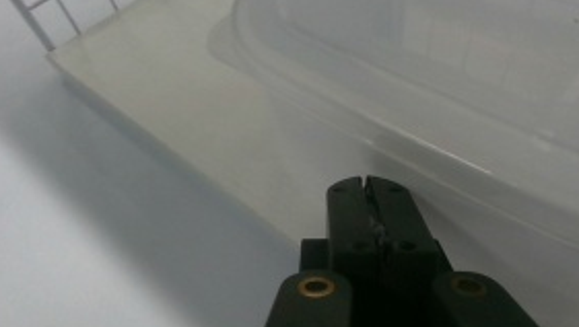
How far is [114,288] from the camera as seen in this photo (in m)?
0.165

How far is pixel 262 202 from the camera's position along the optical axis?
16.1 centimetres

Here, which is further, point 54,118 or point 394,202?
point 54,118

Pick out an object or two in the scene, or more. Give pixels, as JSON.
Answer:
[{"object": "clear plastic tub", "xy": [532, 77]}]

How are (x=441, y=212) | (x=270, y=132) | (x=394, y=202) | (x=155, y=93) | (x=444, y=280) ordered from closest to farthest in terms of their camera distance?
(x=444, y=280) → (x=394, y=202) → (x=441, y=212) → (x=270, y=132) → (x=155, y=93)

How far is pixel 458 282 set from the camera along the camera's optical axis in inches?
2.78

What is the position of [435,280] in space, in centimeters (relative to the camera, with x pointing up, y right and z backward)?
(-2.0, 2.4, -7.2)

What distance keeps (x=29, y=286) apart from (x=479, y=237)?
0.530 feet

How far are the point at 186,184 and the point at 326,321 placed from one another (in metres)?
0.136

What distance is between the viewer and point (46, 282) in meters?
0.171

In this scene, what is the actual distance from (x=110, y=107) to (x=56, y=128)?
3.5cm

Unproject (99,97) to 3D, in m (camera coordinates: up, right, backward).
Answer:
(0.030, -0.085, -0.212)

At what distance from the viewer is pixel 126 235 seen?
17.9 centimetres

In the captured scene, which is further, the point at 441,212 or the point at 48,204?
the point at 48,204

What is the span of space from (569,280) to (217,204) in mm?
125

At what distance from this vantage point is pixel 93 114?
22.6cm

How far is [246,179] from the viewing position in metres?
0.168

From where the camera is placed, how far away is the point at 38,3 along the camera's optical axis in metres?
0.224
